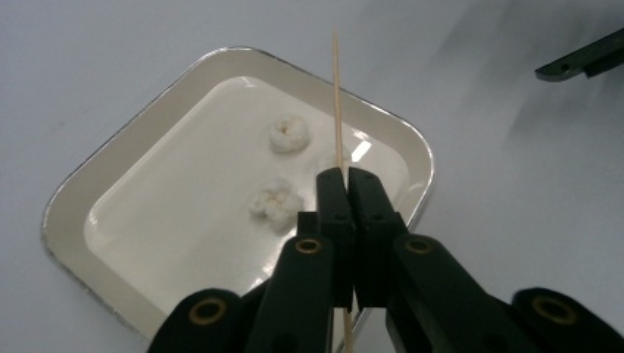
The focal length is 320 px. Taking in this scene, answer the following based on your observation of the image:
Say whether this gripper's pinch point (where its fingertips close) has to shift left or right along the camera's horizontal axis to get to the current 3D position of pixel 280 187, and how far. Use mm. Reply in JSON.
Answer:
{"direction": "left", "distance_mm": 25}

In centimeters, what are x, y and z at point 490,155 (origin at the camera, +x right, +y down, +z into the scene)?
(10.2, -1.2, 18.2)

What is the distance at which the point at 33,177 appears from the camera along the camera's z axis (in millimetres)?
177

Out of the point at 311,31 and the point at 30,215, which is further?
the point at 311,31

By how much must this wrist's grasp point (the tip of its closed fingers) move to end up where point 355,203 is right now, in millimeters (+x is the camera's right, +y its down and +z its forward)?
(2, 0, -25)

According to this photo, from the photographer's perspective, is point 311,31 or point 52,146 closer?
point 52,146

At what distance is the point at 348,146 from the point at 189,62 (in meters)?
0.125

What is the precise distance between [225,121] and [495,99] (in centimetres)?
16.8

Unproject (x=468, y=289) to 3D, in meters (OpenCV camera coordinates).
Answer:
(0.028, 0.020, 0.057)

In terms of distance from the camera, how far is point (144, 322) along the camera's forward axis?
0.431 feet

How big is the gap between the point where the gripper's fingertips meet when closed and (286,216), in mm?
46

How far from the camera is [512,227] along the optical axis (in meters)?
0.163

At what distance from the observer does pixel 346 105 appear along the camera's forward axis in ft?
0.598

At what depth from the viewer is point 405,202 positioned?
164mm

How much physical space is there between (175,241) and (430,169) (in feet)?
0.431

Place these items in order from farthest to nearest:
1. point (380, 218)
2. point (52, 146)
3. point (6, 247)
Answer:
1. point (52, 146)
2. point (6, 247)
3. point (380, 218)

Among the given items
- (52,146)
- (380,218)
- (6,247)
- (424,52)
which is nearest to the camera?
(380,218)

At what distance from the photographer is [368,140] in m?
0.184

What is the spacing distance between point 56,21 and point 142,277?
0.705 feet

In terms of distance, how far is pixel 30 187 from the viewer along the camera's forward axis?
0.573 ft

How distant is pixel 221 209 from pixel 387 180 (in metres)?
0.089

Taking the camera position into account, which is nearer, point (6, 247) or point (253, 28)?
point (6, 247)

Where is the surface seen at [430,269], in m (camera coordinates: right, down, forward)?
(0.023, 0.018, 0.063)

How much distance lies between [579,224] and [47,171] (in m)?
0.289

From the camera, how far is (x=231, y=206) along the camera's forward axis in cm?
16.7

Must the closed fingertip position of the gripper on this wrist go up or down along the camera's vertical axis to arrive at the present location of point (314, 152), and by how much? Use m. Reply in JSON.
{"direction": "up", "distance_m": 0.021}

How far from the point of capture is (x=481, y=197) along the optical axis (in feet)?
0.559
